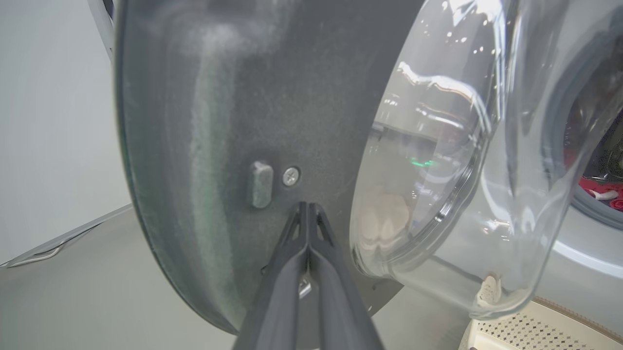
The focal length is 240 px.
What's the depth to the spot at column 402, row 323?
about 505 mm
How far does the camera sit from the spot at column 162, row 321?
about 497 mm
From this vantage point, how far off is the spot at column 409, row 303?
about 541 mm
